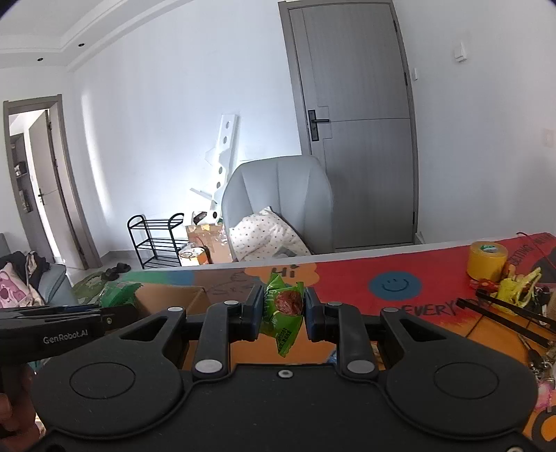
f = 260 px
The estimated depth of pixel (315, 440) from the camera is 0.03 metres.
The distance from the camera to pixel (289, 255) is 0.99 metres.
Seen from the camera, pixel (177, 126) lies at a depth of 1.94 metres.
